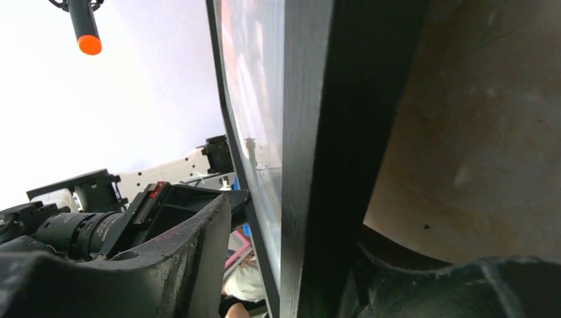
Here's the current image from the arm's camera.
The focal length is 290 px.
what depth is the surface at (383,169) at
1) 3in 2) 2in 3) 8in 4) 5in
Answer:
4
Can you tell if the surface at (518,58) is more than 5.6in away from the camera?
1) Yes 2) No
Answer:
2
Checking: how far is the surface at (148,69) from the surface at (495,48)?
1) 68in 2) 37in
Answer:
2
